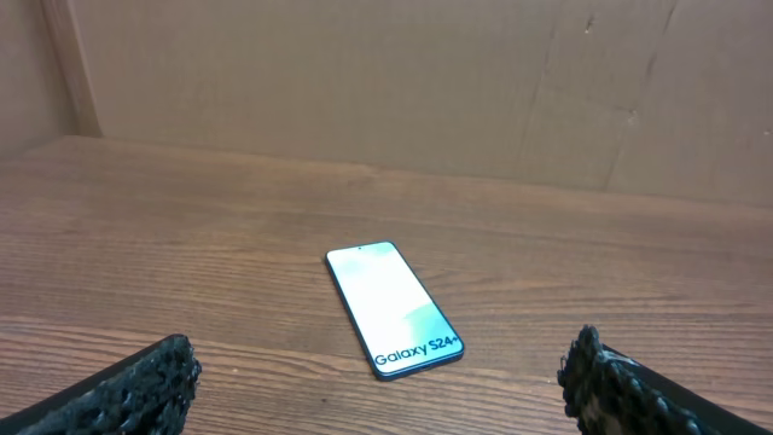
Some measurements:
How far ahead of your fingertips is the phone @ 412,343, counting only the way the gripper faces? 16.1 centimetres
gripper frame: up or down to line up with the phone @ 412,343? down
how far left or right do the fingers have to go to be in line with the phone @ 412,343 2.0 centimetres to the right
